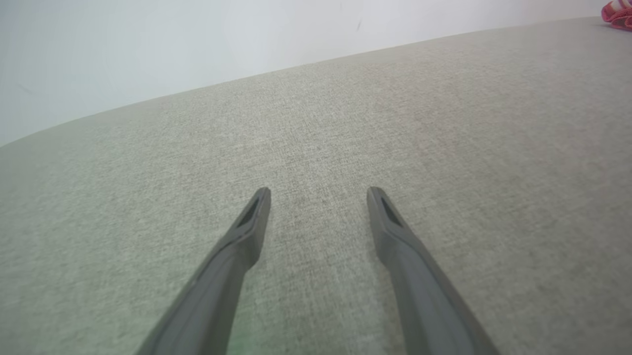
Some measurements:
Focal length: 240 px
**Checking: how far is point (237, 11) from my camera right now?**
15.3 inches

**In the actual world, point (64, 185) is how far from point (555, 230)?**
10.9 inches

**distance from camera to point (64, 185)?**
6.1 inches

**Tell me the distance between point (79, 294) and point (546, 188).**
8.5 inches

**Quick one: depth of point (175, 137)?**
7.0 inches

